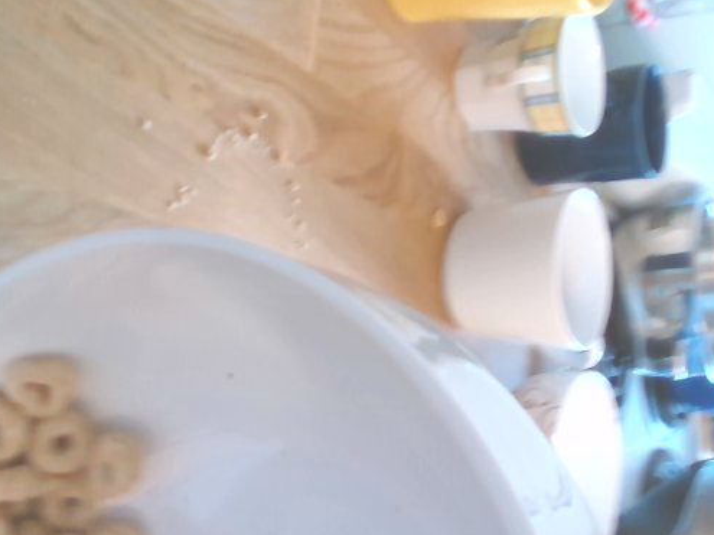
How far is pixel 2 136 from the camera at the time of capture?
0.293m

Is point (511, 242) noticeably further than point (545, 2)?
Yes

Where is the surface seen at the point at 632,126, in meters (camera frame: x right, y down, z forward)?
(0.182, -0.094, 0.582)

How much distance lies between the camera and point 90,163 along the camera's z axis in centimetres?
32.4

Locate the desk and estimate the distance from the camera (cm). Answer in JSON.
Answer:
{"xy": [91, 38], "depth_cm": 32.5}

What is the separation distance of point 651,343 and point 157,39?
22.28 inches

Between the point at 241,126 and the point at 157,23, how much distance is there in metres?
0.062

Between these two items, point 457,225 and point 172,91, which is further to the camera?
point 457,225

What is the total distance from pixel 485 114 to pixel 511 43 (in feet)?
0.163

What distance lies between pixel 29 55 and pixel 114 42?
0.040 metres

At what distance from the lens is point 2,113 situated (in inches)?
11.54

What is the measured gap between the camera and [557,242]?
1.607 feet

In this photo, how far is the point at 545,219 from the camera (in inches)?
19.83

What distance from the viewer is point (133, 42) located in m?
0.342

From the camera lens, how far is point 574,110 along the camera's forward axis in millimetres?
531

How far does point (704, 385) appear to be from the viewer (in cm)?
82.5

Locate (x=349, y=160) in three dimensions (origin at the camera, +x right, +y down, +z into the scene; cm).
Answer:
(-0.4, -5.8, 46.9)

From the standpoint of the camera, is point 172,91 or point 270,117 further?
point 270,117
